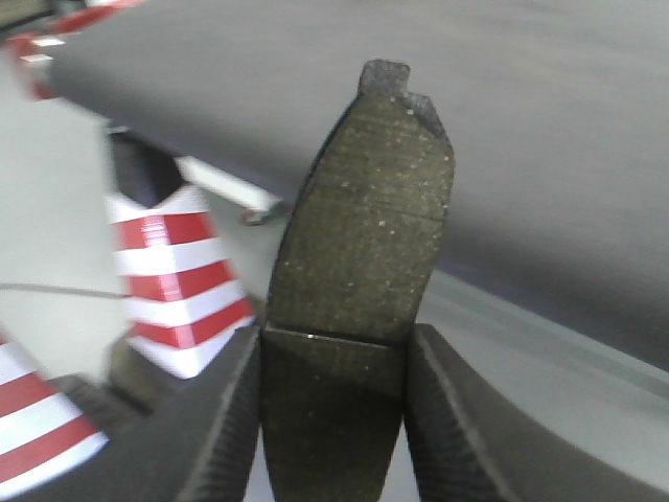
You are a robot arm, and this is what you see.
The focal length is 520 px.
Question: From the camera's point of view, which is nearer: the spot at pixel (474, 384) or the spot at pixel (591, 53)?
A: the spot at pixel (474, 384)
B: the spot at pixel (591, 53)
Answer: A

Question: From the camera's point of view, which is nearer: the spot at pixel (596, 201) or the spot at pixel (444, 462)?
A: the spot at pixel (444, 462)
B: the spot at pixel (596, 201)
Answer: A

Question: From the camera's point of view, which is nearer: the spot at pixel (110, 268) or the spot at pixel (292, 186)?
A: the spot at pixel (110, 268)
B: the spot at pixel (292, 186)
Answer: B

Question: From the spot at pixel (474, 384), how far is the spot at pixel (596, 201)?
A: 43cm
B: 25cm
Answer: A

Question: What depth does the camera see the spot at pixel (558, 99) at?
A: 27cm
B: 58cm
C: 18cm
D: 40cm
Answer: B

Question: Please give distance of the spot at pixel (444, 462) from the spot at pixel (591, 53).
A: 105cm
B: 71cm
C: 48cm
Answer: B

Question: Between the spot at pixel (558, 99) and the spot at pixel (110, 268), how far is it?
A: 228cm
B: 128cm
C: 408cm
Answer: B

